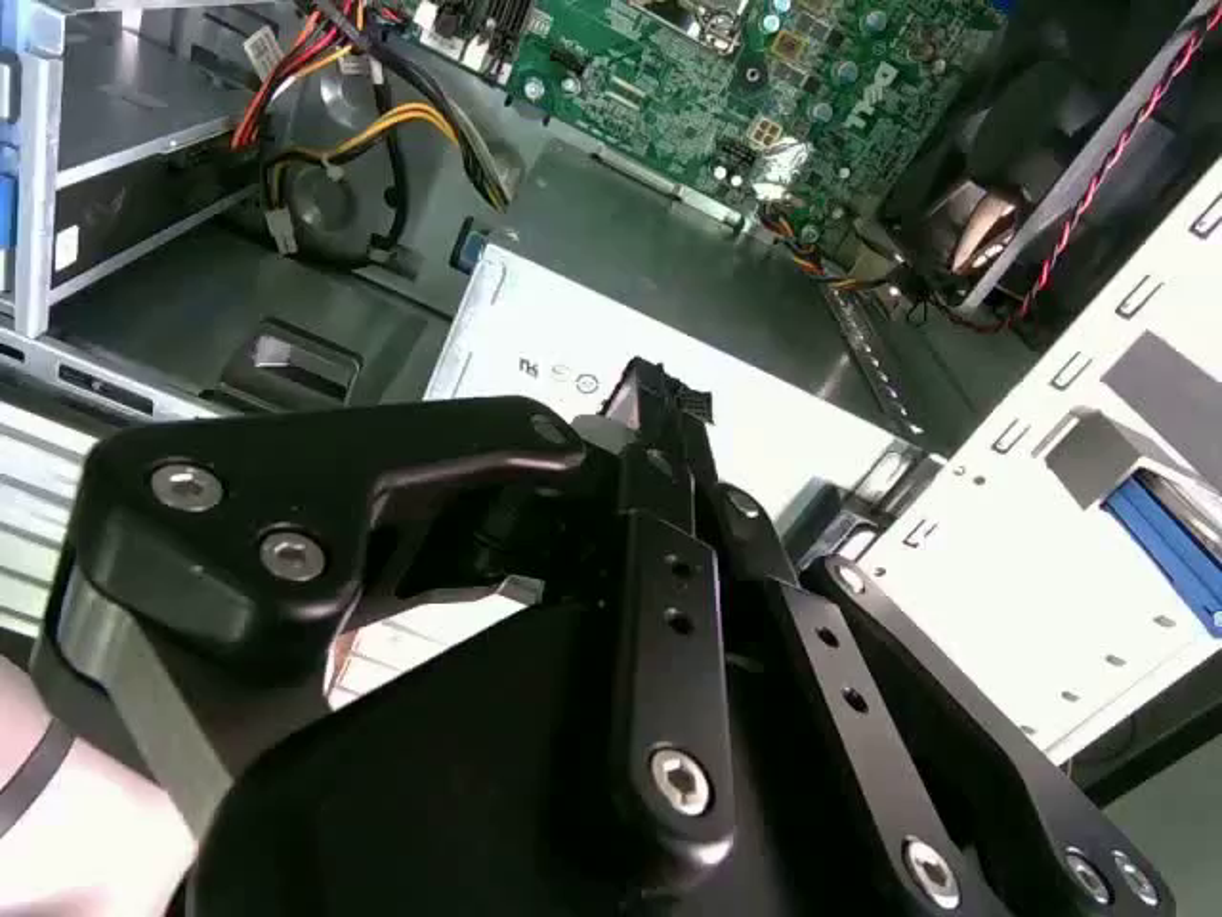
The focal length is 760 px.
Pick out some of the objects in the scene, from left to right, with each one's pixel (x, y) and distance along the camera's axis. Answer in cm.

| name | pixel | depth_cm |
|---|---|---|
| green motherboard | [814, 109] | 29.6 |
| red black cable | [1188, 54] | 15.9 |

